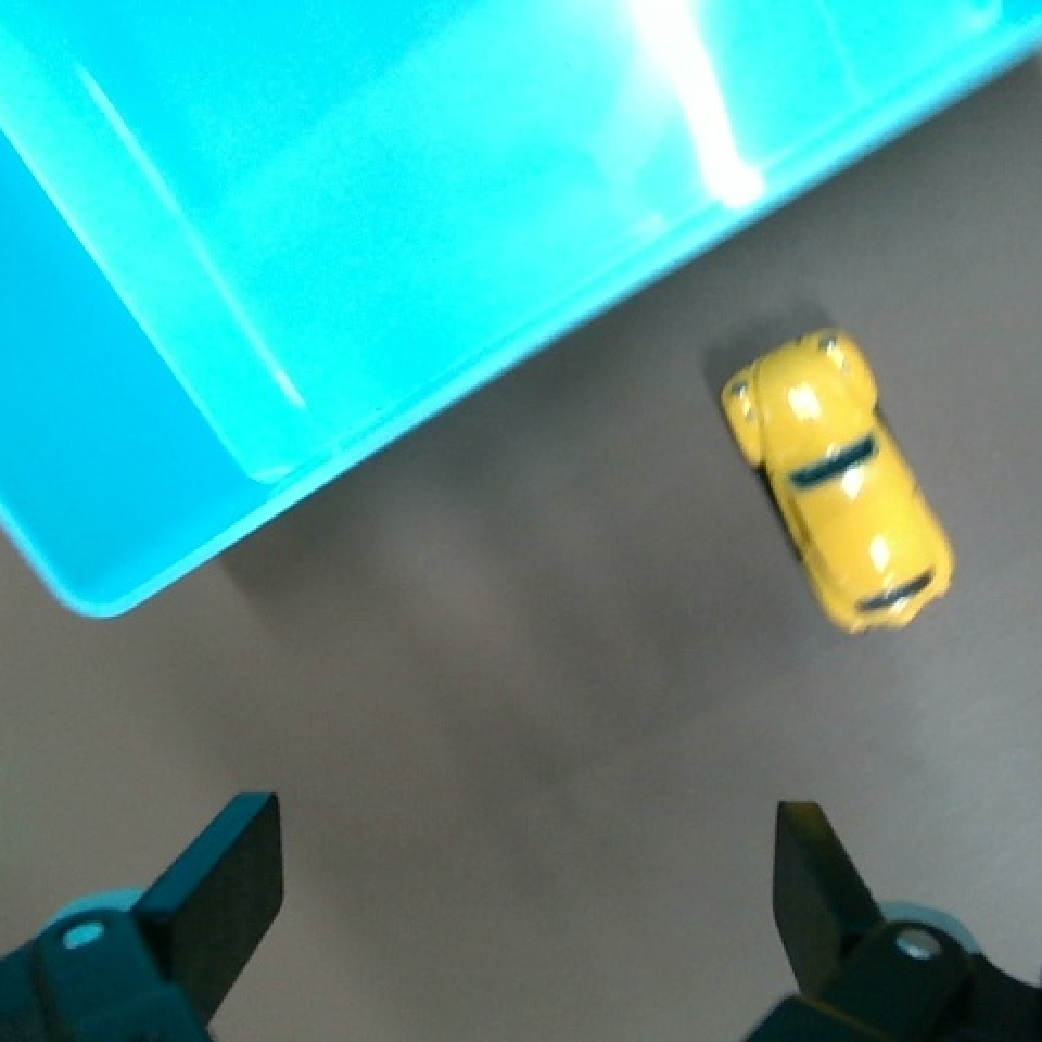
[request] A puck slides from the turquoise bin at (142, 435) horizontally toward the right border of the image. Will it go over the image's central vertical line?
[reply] Yes
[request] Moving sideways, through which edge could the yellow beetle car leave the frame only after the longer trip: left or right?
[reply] Left
